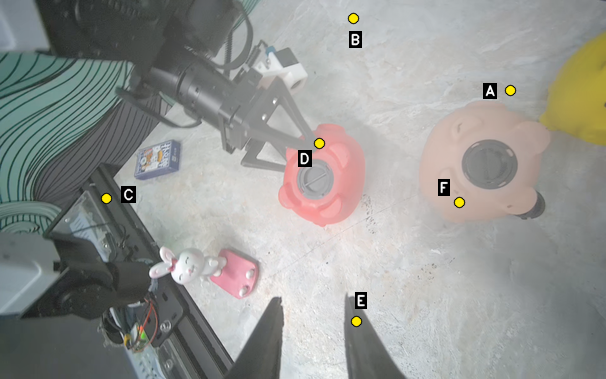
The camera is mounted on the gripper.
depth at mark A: 31 centimeters.
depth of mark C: 46 centimeters.
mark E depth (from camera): 8 centimeters.
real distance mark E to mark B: 51 centimeters.
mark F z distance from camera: 21 centimeters.
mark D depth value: 25 centimeters.
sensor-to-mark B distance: 43 centimeters.
